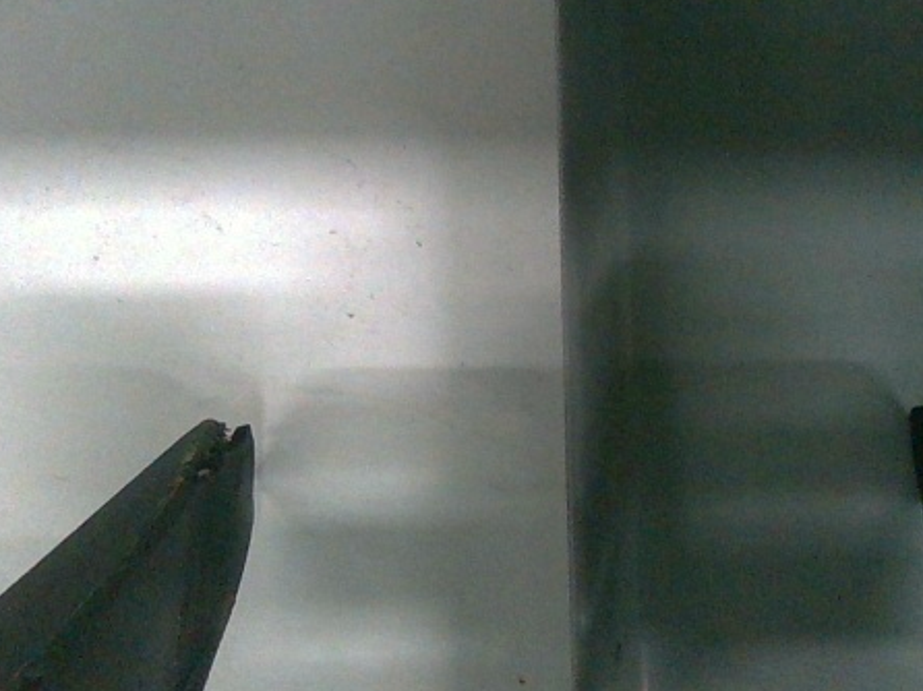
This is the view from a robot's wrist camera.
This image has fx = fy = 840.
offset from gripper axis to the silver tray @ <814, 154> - right: 3.2 cm / up: 2.6 cm
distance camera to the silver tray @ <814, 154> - 10.9 cm
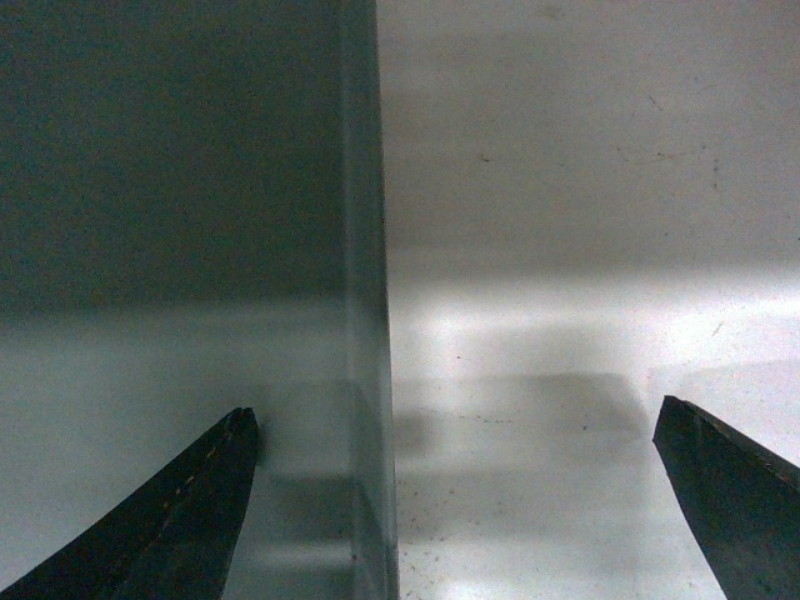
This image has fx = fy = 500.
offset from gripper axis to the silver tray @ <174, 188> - left: 6.4 cm / up: 3.7 cm
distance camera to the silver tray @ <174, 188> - 11.5 cm
